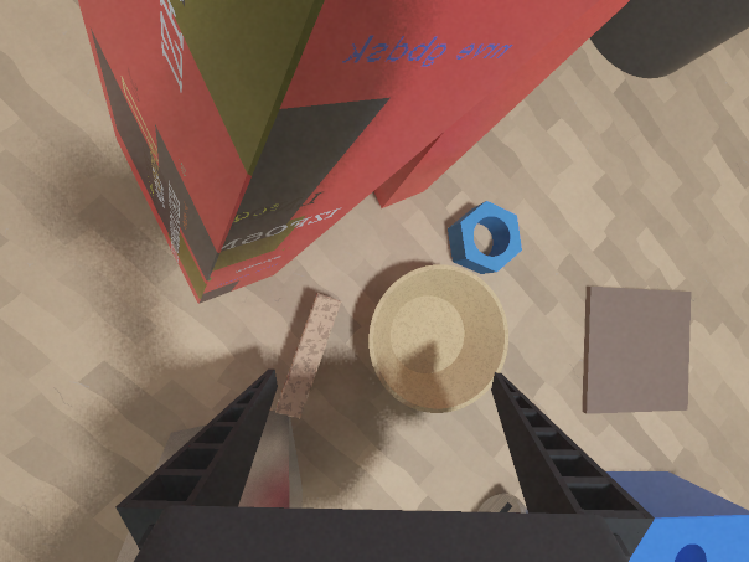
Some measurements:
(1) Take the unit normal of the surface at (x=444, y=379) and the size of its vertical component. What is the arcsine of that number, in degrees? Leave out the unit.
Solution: 34
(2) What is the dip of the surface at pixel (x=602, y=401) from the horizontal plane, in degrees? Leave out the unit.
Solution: 0
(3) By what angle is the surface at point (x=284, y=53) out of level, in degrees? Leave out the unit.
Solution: 69
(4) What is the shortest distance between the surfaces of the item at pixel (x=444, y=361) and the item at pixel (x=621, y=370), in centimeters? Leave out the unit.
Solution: 8.4
